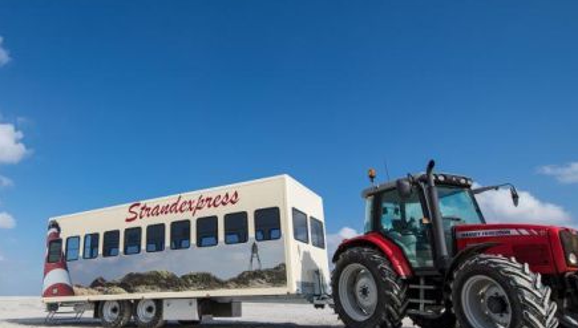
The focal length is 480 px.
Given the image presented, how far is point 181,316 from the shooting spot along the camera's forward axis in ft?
41.5

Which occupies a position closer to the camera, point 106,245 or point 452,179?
point 452,179

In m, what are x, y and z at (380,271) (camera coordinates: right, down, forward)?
(1.71, 2.10, 9.47)

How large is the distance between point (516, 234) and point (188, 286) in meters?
7.88

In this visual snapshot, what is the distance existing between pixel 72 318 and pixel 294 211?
13707mm

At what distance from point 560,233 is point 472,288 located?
1655 millimetres

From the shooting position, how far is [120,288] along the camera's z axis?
13.7 m

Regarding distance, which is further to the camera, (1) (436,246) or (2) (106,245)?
(2) (106,245)

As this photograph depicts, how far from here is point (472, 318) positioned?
8.05 m

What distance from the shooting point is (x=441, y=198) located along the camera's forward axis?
9696mm

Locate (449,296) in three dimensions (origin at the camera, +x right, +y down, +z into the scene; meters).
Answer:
(2.84, 2.43, 9.06)

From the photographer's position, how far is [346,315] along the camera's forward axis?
33.4ft

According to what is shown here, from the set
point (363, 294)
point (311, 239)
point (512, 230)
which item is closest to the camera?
point (512, 230)

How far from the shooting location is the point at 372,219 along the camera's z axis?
420 inches

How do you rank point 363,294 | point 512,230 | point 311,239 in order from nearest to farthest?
point 512,230, point 363,294, point 311,239

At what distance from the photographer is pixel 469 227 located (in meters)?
9.24

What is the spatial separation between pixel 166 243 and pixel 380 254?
241 inches

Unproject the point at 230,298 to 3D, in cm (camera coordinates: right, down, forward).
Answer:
(-152, 346, 1201)

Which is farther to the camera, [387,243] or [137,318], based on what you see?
[137,318]

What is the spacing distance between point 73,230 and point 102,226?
1384 mm

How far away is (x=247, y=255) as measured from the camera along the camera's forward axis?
11754 mm

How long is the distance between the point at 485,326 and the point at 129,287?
9643mm

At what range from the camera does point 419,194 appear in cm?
977
